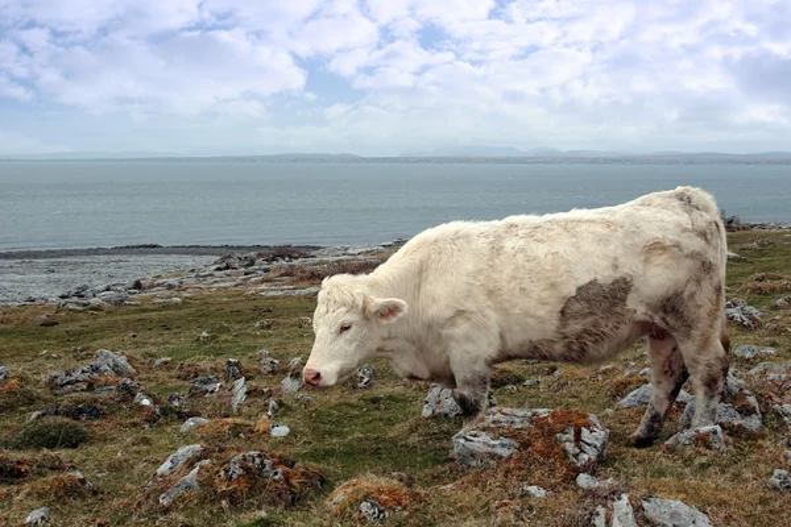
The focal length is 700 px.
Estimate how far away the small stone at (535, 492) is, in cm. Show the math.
Edge pixels: (523, 487), (547, 496)
Physical span: about 26.5 cm
Apparent span = sqrt((547 - 523)^2 + (496 - 487)^2) = 26 px
Depth = focal length * physical span / apparent span = 700 * 26.5 / 26 = 713.5 cm
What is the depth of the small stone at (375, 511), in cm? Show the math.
Edge pixels: (358, 511), (388, 511)
Physical span: about 30.0 cm
Apparent span = 388 - 358 = 30 px
Depth = focal length * physical span / apparent span = 700 * 30.0 / 30 = 700.0 cm
